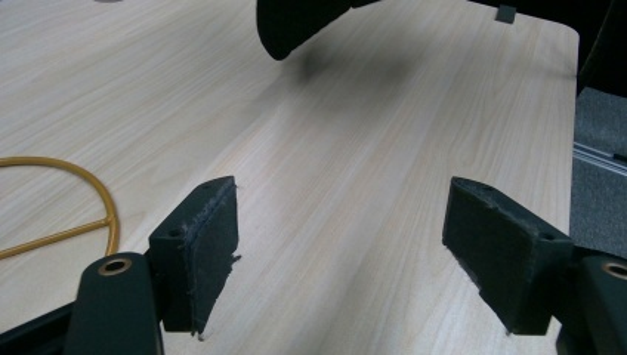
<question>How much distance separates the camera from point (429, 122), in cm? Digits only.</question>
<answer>26.7</answer>
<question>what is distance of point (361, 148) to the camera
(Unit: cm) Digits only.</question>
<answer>24.3</answer>
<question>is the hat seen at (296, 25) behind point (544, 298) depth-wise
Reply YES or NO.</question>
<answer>YES</answer>
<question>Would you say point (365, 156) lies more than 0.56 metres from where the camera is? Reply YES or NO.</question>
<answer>NO</answer>
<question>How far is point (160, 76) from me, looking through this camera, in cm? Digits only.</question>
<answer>28.8</answer>
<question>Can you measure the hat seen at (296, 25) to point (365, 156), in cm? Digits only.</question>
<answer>11.1</answer>
